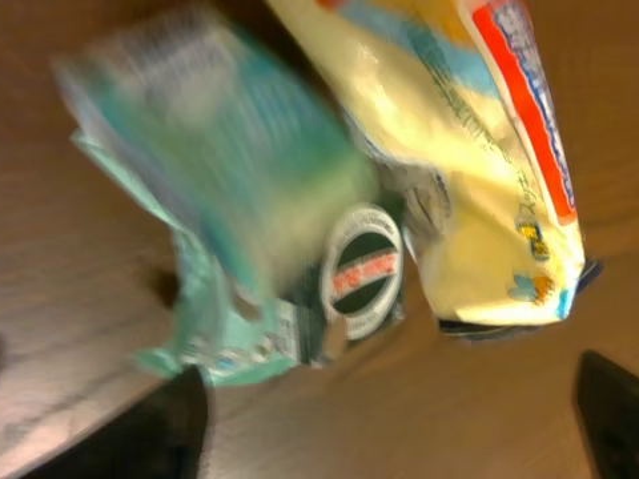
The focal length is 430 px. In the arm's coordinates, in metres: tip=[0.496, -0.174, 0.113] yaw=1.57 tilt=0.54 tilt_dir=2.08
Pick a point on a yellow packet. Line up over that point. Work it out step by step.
Yellow packet: pixel (466, 159)
Spot straight below the gripper: (285, 295)
Error right in the image ≈ 0.062 m
Error up in the image ≈ 0.051 m
Image right, in the arm's axes = (cos(yaw), sin(yaw)) = (cos(1.57), sin(1.57)) = (0.001, 1.000)
Image up, in the arm's axes = (-sin(yaw), cos(yaw)) = (-1.000, 0.001)
Move = error right × image right + error up × image up = 0.062 × (0.001, 1.000) + 0.051 × (-1.000, 0.001) = (-0.051, 0.062) m
Goal = tip + move = (0.496, -0.174) + (-0.051, 0.062) = (0.445, -0.112) m
Distance to move = √((-0.051)² + 0.062²) = 0.080 m
Lined up to begin with (within 0.02 m)? 0.080 ≥ 0.02, so no
